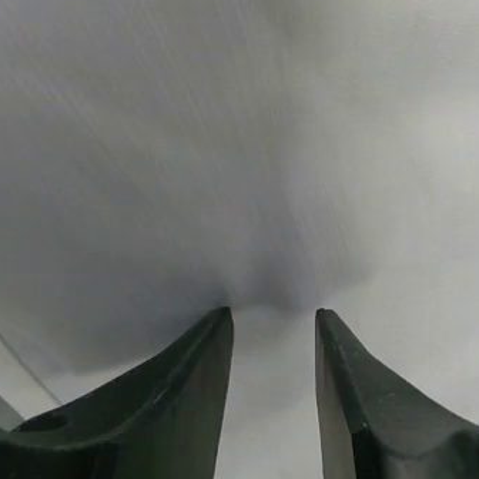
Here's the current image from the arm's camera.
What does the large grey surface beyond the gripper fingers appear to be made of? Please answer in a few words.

Apparently metal

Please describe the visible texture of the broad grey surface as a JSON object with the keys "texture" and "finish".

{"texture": "fine, faint straight streaks", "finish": "dull sheen with blurred reflections"}

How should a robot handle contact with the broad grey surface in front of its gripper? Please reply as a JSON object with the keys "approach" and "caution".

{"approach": "move in slowly and make contact gently", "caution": "avoid dragging the fingertips, which could scratch the surface"}

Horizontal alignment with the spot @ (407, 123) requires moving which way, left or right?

right

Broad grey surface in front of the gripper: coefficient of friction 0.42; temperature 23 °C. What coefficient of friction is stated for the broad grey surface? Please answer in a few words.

0.42

